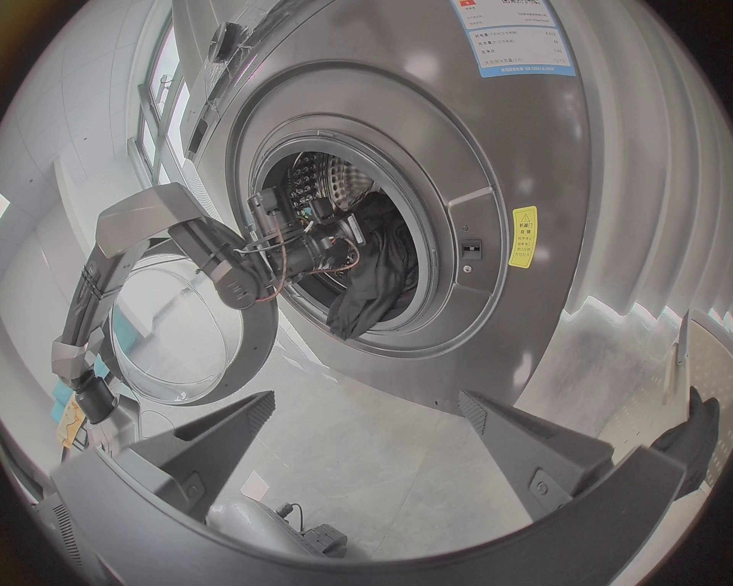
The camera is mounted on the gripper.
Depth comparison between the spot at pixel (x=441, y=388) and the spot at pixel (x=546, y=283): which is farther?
the spot at pixel (x=441, y=388)

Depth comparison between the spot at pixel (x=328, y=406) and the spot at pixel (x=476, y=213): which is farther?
the spot at pixel (x=328, y=406)

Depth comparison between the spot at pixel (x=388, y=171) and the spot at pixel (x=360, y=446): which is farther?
the spot at pixel (x=360, y=446)

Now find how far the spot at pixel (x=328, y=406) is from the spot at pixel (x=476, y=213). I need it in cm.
64 cm

